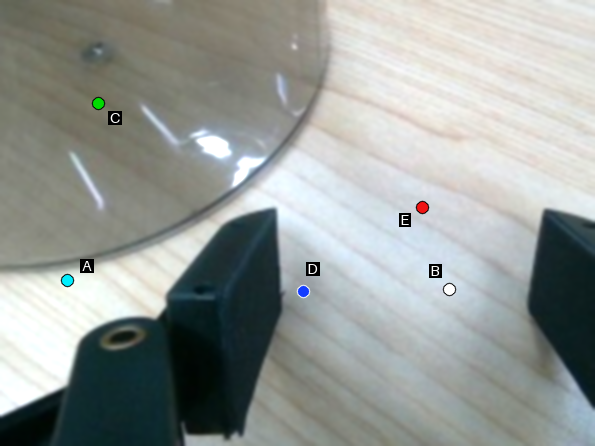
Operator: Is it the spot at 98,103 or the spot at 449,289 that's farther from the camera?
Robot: I think the spot at 98,103.
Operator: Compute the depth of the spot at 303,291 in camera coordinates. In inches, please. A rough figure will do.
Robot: It's about 4 inches away.
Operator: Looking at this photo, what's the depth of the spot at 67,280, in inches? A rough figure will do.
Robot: Estimated at 5 inches.
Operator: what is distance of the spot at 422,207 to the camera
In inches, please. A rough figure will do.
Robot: Around 5 inches.
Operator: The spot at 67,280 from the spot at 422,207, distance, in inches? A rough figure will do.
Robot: 3 inches
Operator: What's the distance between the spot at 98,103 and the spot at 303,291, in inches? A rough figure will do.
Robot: About 3 inches.
